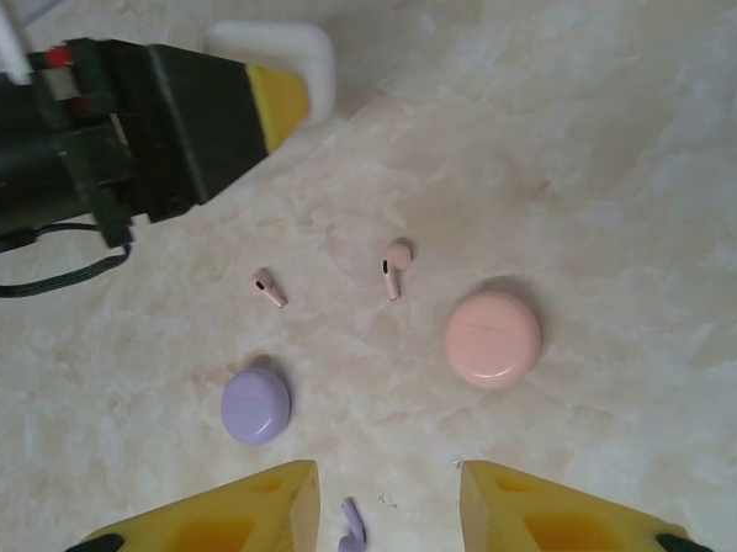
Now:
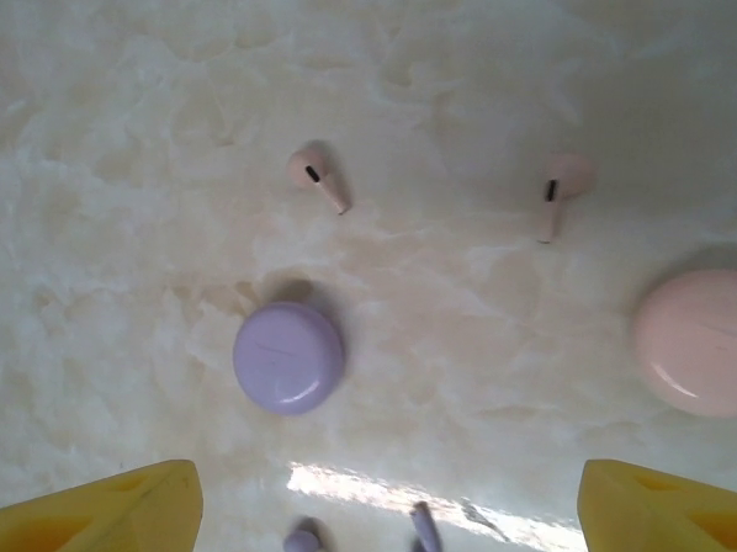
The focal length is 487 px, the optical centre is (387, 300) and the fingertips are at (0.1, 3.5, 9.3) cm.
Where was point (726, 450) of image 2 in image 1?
[527, 413]
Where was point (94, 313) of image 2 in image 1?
[144, 405]
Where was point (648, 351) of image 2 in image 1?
[451, 352]
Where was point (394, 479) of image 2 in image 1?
[331, 484]
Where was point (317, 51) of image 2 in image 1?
[262, 216]
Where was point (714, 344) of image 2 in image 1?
[481, 338]
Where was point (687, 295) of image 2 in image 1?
[462, 311]
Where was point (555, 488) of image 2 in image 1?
[430, 467]
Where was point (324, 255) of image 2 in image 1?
[275, 336]
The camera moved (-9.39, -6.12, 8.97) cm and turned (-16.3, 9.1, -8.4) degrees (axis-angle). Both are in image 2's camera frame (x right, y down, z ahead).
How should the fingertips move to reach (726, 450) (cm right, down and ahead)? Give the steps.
In image 1: (527, 413)
Lens distortion: small
With the camera's turn undone = (527, 413) rotated by (16.3, -9.1, 8.4) degrees = (436, 284)
Shift in x = 436 - 726 = -290 px
Pixels from centre = 436 - 387 = 49 px
Depth = (focal length * move right - pixels from centre * move ahead) / shift = (487 * (-9.39) - 49 * 8.97) / (-290) = (-4572.93 - 439.53) / (-290) = -5012.46 / (-290) = 17.3 cm
Right of the camera ~ 12.2 cm
Down from the camera ~ 5.4 cm
From the fingertips = (right, down, depth) - fingertips = (12.2, 5.4, 17.3) - (0.1, 3.5, 9.3) = (12.1, 1.9, 8.0) cm
Between the fingers? no
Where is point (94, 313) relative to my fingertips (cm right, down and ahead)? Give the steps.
In image 1: (144, 405)
Lens distortion: small
With the camera's turn undone = (144, 405) rotated by (16.3, -9.1, 8.4) degrees = (38, 223)
Shift in y = 223 - 313 = -90 px
Pixels from centre = 223 - 300 = -77 px
Depth = (focal length * move down - pixels from centre * move ahead) / shift = (487 * (-6.12) - (-77) * 8.97) / (-90) = (-2980.44 - (-690.69)) / (-90) = -2289.75 / (-90) = 25.4 cm
Right of the camera ~ -15.5 cm
Down from the camera ~ 0.7 cm
From the fingertips = (right, down, depth) - fingertips = (-15.5, 0.7, 25.4) - (0.1, 3.5, 9.3) = (-15.6, -2.8, 16.1) cm
Between the fingers? no
